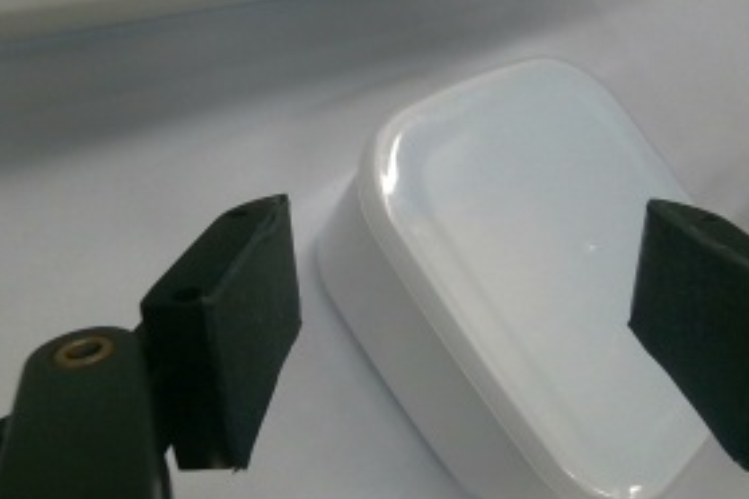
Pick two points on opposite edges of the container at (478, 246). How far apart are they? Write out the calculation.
Actual span ≈ 12.0 cm
Edges: (414, 105), (668, 487)
Span in the image = √((668 - 414)² + (487 - 105)²) = 459 px
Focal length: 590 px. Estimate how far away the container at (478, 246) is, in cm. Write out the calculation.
Depth = focal length · actual span / span in the image = 590 · 12.0 / 459 = 15.4 cm
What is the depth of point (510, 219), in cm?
16.1
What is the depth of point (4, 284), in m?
0.16
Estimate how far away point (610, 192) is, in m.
0.19
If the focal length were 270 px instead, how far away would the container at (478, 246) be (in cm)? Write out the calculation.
Depth = focal length · actual span / span in the image = 270 · 12.0 / 459 = 7.1 cm
